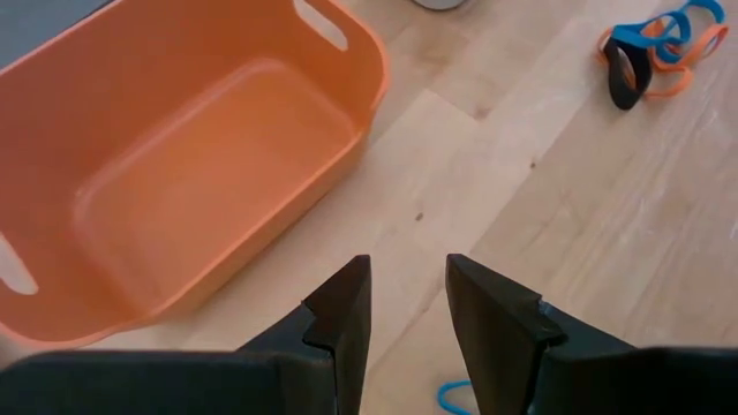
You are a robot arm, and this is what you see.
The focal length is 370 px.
Is the orange basket at (173,173) in excess of 0.4 metres from the lens? True or false?
False.
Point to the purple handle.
Not visible.
